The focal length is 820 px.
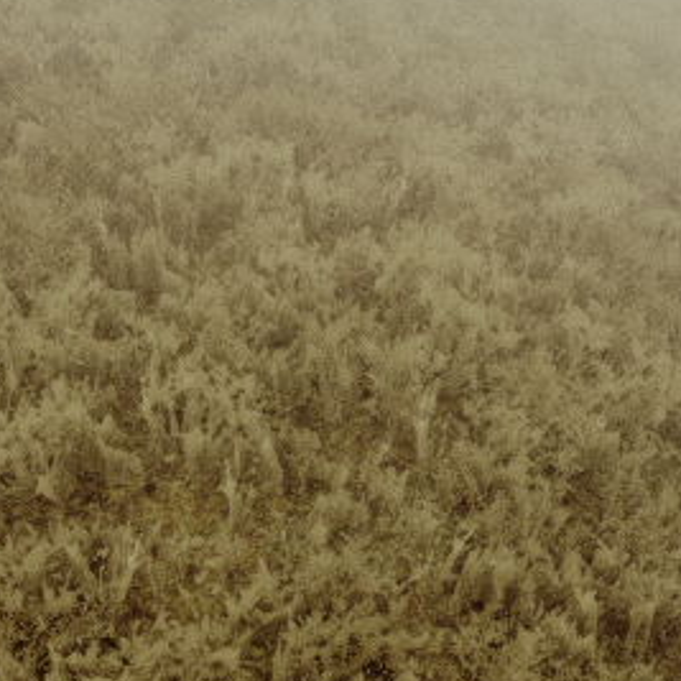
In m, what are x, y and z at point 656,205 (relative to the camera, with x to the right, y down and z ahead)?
(2.72, -1.17, 6.62)

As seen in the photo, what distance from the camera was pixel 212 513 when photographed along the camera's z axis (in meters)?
4.09

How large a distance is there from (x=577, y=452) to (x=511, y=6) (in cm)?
766

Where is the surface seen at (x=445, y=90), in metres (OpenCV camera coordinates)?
(0.95, -2.25, 7.01)

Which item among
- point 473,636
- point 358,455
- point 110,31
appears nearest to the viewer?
point 473,636

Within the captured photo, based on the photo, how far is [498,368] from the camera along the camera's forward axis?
4.55 m

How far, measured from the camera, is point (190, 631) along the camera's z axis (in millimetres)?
2915

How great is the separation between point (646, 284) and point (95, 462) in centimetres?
350

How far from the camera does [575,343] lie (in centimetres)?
508

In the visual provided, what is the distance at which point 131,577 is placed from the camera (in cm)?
369

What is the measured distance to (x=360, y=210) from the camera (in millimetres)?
5871

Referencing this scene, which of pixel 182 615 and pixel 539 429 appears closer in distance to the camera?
pixel 182 615

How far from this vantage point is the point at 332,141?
20.1 feet

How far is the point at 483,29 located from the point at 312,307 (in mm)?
5475

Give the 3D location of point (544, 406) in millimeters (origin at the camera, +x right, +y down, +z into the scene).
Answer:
(1106, 336, 4319)

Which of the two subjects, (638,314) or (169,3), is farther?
(169,3)

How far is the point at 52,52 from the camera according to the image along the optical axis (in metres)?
6.88

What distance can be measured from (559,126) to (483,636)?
4834 mm

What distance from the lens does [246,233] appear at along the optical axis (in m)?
5.40

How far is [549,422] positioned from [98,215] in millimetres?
3022

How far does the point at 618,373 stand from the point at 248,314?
228 centimetres

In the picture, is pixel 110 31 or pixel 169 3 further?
pixel 169 3

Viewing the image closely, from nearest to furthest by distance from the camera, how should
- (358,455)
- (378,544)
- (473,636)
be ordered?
(473,636), (378,544), (358,455)
